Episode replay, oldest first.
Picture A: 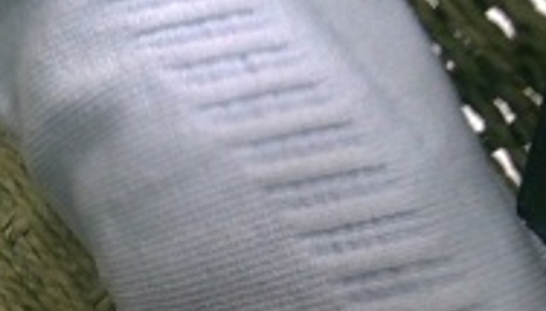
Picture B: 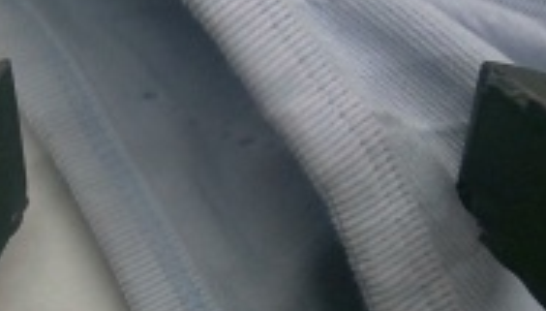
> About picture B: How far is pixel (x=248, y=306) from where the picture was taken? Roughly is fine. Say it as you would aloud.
ten centimetres
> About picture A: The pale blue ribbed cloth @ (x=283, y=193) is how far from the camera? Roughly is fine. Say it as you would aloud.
eight centimetres
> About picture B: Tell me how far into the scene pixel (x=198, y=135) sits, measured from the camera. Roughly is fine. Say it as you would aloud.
eleven centimetres
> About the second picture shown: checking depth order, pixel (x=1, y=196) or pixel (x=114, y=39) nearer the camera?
pixel (x=1, y=196)
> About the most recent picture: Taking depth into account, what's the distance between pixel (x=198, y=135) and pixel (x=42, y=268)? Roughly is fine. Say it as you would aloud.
four centimetres
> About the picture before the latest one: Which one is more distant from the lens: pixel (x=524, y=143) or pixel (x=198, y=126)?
pixel (x=524, y=143)
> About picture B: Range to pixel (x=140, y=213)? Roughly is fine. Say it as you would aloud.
ten centimetres
